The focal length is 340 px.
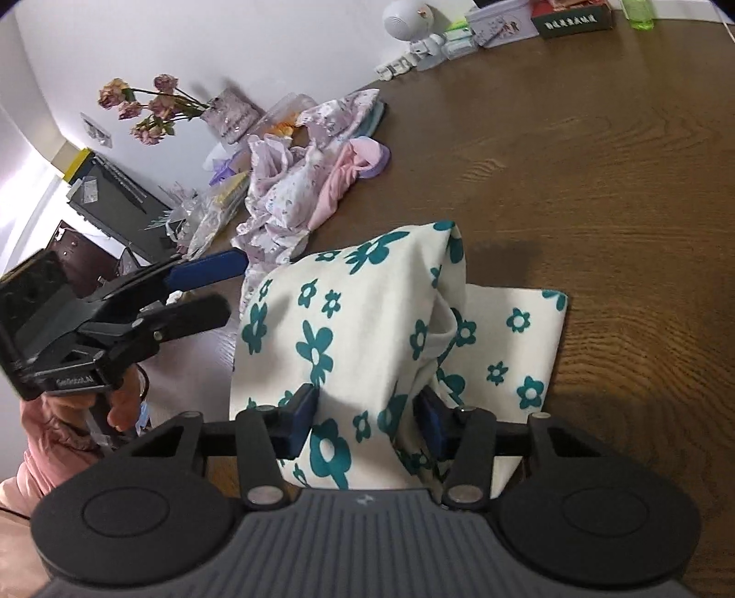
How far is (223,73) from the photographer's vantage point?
77.6 centimetres

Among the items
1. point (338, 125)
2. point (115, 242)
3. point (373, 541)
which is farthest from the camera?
point (115, 242)

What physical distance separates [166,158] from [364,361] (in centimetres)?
219.5

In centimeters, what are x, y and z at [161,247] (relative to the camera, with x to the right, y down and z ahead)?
(-180.7, -57.7, 256.1)

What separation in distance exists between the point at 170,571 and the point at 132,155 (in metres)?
2.83

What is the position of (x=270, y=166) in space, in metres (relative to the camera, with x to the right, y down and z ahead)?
(-0.124, -0.184, 0.393)

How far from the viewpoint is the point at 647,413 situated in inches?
4.16

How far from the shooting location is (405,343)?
0.374 ft

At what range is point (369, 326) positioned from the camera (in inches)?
4.80

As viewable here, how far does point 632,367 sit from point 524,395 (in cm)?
5.5

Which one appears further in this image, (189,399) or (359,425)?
(189,399)

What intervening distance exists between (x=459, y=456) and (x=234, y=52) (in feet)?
3.36

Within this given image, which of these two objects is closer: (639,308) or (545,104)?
(639,308)

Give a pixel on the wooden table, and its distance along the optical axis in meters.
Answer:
[597,138], 0.184 meters

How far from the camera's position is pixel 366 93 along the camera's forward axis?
451 mm

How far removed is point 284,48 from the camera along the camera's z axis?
61.8cm

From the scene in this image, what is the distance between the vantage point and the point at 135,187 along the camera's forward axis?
2526 millimetres

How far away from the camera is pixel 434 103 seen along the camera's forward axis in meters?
0.37
